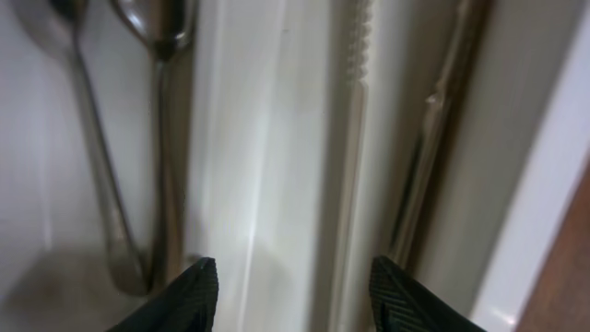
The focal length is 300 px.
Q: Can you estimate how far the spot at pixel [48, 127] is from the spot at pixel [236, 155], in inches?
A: Approx. 3.7 in
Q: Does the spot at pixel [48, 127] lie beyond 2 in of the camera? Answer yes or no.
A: Yes
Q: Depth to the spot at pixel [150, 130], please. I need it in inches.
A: Approx. 5.5 in
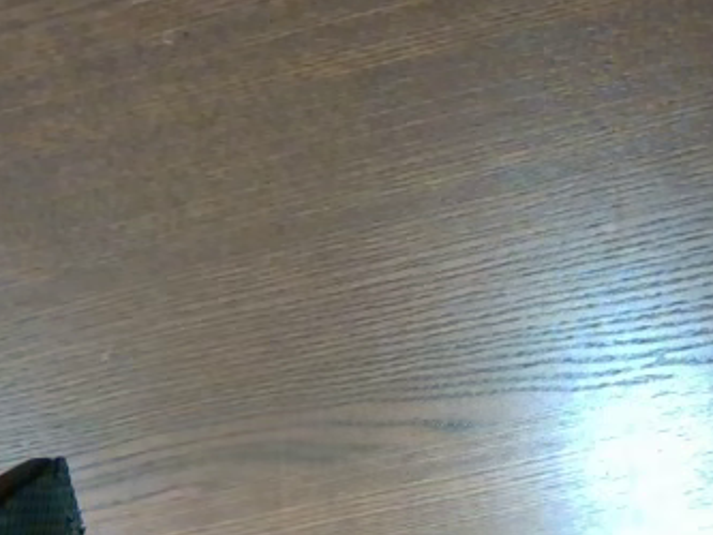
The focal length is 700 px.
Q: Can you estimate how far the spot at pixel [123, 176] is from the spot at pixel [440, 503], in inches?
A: Approx. 6.6 in
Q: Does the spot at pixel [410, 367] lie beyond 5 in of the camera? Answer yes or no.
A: Yes
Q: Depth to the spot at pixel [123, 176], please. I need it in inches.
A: Approx. 8.9 in
